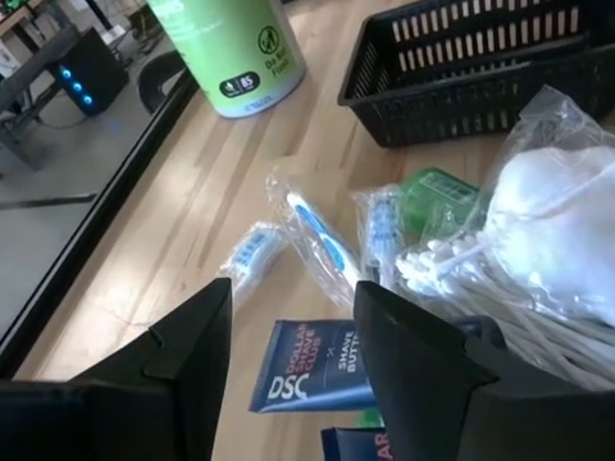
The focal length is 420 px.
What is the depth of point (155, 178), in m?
0.43
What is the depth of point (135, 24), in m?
3.83
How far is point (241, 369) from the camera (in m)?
0.24
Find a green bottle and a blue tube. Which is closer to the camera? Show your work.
Green bottle: pixel (231, 33), depth ≈ 35.9 cm
Blue tube: pixel (313, 379), depth ≈ 16.7 cm
Comparison: 16.7 < 35.9
Closer to the camera: blue tube
